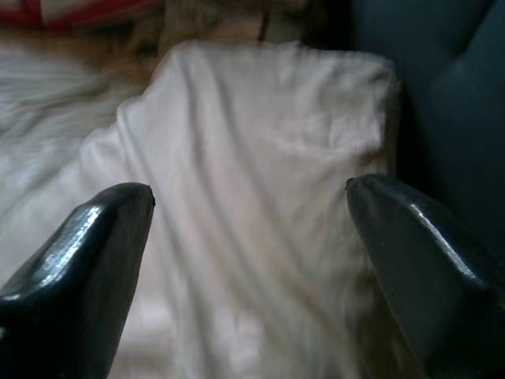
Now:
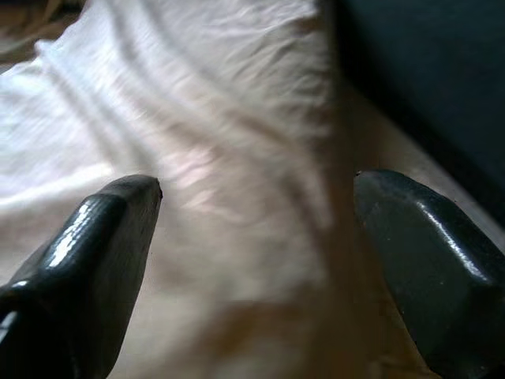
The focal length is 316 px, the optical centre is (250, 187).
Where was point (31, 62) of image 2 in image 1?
[109, 136]
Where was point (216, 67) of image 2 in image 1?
[278, 196]
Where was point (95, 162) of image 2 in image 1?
[157, 303]
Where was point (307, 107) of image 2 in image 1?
[359, 272]
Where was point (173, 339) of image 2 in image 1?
out of view
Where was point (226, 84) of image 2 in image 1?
[285, 224]
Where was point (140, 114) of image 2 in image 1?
[201, 247]
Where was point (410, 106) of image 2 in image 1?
hidden
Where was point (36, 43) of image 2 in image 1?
[116, 111]
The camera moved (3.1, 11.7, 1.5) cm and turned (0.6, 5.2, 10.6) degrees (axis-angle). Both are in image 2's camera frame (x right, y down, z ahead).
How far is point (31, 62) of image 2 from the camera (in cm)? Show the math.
In image 1: (109, 136)
Lens distortion: small
Without the rotation = (109, 136) rotated by (-0.6, -5.2, -10.6) degrees = (66, 168)
Disparity in y = 168 - 62 = 106 px
Pixels from centre = 168 - 187 = -19 px
Depth = (focal length * move down - pixels from centre * move ahead) / disparity = (316 * 11.7 - (-19) * 1.5) / 106 = (3697.2 - (-28.5)) / 106 = 3725.7 / 106 = 35.1 cm
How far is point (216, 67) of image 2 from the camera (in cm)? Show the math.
In image 1: (278, 196)
Lens distortion: small
Without the rotation = (278, 196) rotated by (-0.6, -5.2, -10.6) degrees = (251, 197)
Disparity in y = 197 - 67 = 130 px
Pixels from centre = 197 - 187 = 10 px
Depth = (focal length * move down - pixels from centre * move ahead) / disparity = (316 * 11.7 - 10 * 1.5) / 130 = (3697.2 - 15) / 130 = 3682.2 / 130 = 28.3 cm
